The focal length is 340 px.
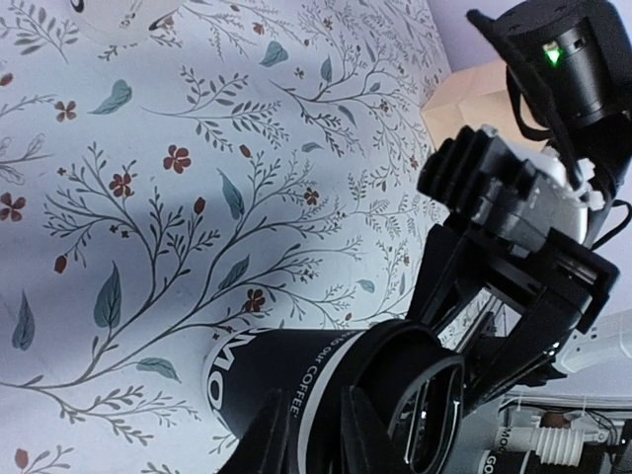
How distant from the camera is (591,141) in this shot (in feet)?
0.455

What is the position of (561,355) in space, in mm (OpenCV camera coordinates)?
(314, 157, 327)

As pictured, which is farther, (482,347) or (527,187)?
(482,347)

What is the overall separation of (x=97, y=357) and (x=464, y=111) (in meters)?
0.428

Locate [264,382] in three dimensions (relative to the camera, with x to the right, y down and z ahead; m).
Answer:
(-0.020, 0.061, 0.125)

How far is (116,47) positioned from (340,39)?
0.723ft

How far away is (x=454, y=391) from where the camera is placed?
12.0 centimetres

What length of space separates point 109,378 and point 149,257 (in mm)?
66

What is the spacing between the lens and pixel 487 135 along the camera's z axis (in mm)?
80

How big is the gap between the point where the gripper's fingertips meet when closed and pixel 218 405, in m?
0.084

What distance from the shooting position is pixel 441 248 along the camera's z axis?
15.8 cm

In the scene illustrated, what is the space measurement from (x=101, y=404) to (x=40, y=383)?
32 millimetres

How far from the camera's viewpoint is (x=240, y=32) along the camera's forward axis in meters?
0.210

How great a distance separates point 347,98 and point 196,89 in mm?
151

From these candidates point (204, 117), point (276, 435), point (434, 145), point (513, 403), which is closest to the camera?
point (276, 435)

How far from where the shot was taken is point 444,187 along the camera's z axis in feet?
0.291

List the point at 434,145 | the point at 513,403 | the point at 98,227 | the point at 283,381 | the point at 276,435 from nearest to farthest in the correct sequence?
1. the point at 276,435
2. the point at 283,381
3. the point at 98,227
4. the point at 434,145
5. the point at 513,403

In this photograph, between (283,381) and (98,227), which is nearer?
(283,381)

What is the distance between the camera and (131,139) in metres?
0.155

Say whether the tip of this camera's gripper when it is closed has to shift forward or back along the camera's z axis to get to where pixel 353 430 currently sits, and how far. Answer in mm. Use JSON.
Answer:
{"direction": "back", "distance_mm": 24}

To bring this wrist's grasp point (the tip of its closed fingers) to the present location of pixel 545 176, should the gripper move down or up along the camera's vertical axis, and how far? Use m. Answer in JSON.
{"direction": "up", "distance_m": 0.068}

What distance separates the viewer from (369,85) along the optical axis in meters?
0.322

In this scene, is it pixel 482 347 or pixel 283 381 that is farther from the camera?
pixel 482 347

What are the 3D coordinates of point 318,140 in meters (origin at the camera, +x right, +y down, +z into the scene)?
(0.004, -0.071, 0.257)

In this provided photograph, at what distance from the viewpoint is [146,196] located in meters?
0.160

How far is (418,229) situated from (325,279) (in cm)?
15.9

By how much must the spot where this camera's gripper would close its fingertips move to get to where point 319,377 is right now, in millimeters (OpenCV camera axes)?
(2, -4, 11)
